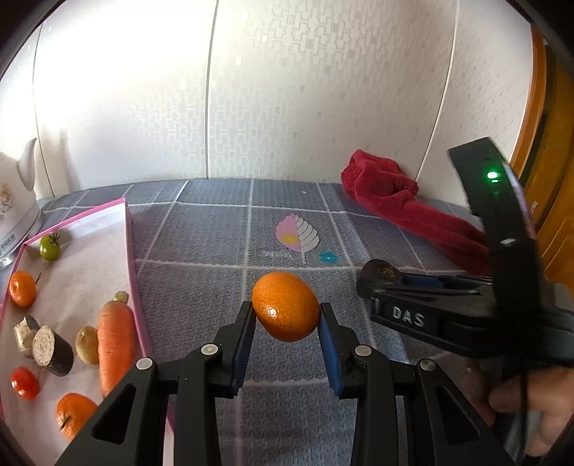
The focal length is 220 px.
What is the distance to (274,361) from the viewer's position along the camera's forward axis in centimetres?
14.0

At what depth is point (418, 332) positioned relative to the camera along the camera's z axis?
0.085 meters

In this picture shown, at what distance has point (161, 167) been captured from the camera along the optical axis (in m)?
0.301

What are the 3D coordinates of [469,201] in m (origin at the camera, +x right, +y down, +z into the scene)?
(0.085, -0.022, 0.074)

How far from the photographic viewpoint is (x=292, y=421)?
0.357 feet

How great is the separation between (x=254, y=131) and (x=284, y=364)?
30.0 centimetres

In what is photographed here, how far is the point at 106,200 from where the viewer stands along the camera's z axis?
25.6cm

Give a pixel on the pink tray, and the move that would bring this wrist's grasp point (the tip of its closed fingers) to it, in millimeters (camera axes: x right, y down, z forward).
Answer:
(129, 258), offset (-133, -27, 24)

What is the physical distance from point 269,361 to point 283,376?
0.014m

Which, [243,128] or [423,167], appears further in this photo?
[423,167]

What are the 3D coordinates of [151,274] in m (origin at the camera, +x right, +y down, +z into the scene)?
(-0.124, 0.022, 0.178)

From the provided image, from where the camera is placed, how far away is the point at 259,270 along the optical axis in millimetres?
198

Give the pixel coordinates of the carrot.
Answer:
(115, 344)

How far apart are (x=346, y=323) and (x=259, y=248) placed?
11.1cm

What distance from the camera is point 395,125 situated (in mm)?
296

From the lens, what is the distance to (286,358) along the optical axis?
142 millimetres

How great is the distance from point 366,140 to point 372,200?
0.134 metres

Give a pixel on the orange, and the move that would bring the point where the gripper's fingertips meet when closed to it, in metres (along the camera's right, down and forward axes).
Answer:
(285,310), offset (0.000, -0.006, -0.029)

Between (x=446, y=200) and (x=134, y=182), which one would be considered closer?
(x=134, y=182)

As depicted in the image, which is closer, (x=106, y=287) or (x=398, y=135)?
(x=106, y=287)
